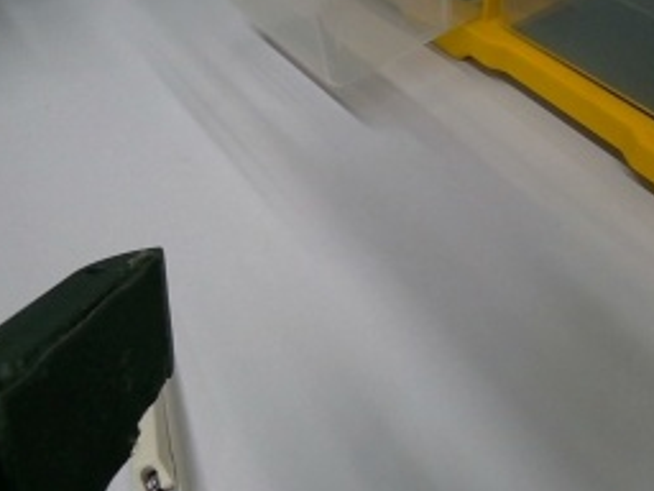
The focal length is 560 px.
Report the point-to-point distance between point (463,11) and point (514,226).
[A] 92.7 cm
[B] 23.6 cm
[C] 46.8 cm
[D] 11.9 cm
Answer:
[D] 11.9 cm
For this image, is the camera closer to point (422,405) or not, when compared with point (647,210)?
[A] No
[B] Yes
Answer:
[B] Yes
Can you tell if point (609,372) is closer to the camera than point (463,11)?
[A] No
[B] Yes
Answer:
[B] Yes
